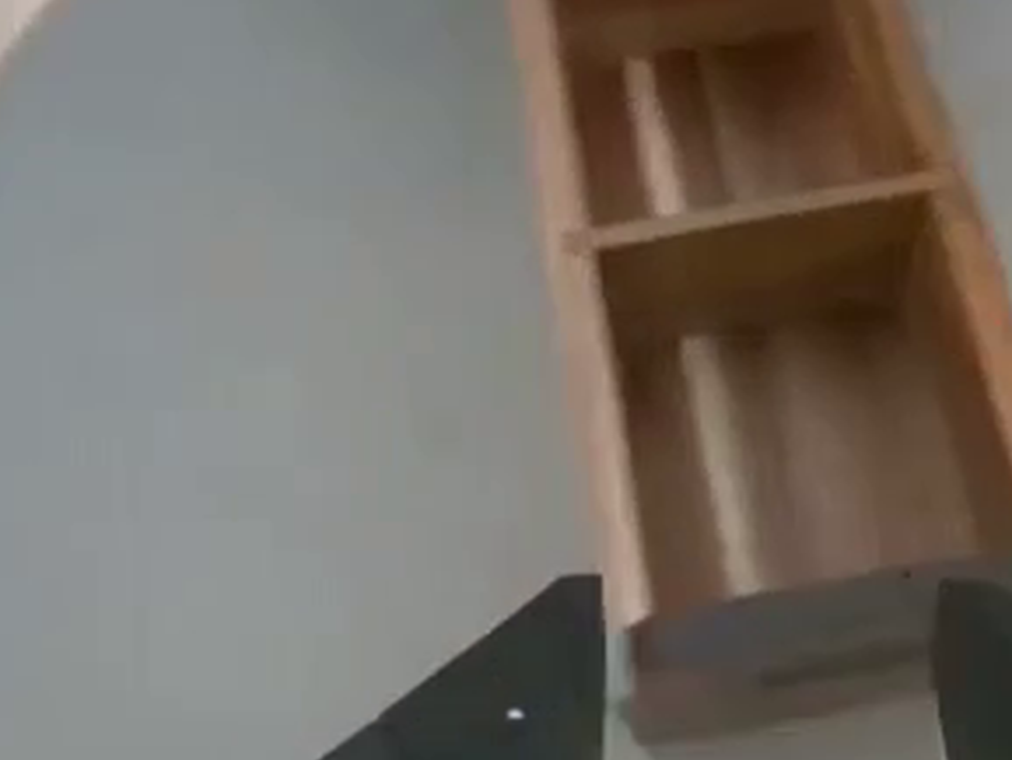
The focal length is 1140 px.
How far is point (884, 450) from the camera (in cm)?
23.1
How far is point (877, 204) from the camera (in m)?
0.207
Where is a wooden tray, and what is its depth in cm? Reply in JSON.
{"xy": [814, 422], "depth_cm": 23.4}
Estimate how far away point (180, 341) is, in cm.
26.3
